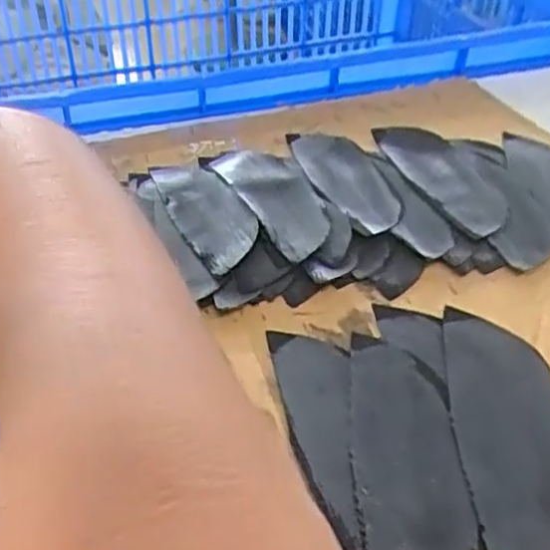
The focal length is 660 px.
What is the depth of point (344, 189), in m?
0.44
